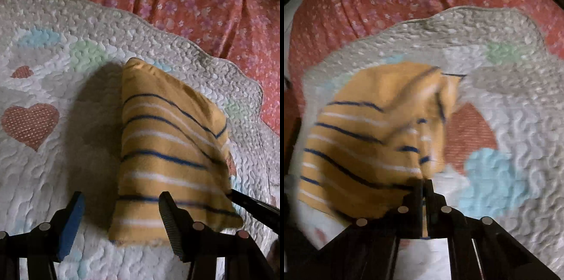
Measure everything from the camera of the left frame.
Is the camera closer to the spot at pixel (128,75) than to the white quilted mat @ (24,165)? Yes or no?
no
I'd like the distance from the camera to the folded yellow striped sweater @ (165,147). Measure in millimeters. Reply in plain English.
From where the picture was taken, the folded yellow striped sweater @ (165,147) is about 157 mm away.
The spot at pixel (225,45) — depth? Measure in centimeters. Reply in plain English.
The depth of the spot at pixel (225,45) is 32.5 cm.
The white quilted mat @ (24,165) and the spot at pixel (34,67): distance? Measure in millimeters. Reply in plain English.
From the white quilted mat @ (24,165) to the spot at pixel (34,67) it is 211 mm.
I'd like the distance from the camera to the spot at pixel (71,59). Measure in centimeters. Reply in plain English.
The spot at pixel (71,59) appears at a camera distance of 28.1 cm.
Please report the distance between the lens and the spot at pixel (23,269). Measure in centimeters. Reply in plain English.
The z-distance from the camera to the spot at pixel (23,269) is 9.4 cm.
